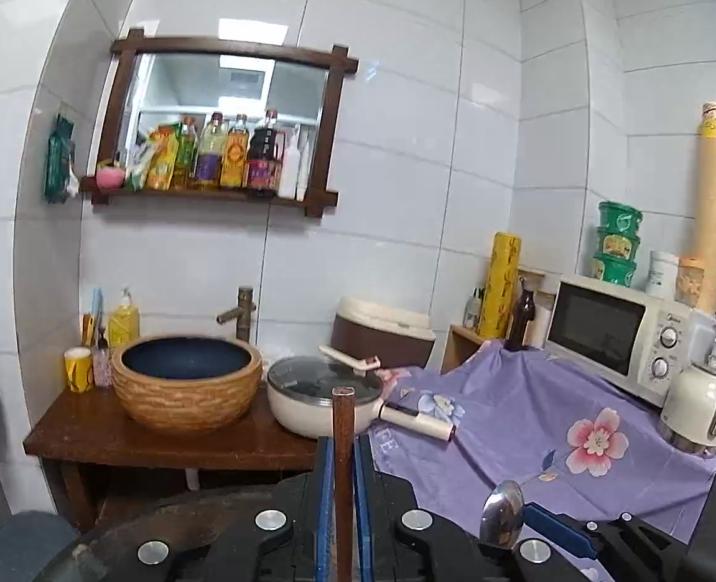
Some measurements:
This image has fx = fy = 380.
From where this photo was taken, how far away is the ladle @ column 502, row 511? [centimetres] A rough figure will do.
18 cm.
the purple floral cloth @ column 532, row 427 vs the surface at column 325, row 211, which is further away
The surface at column 325, row 211.
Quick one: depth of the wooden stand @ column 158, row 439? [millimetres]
709 mm.
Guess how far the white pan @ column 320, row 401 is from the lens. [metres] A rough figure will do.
0.78 m.
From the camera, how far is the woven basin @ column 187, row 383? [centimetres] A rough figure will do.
70 cm.
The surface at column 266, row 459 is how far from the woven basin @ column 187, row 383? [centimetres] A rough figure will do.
23 cm.
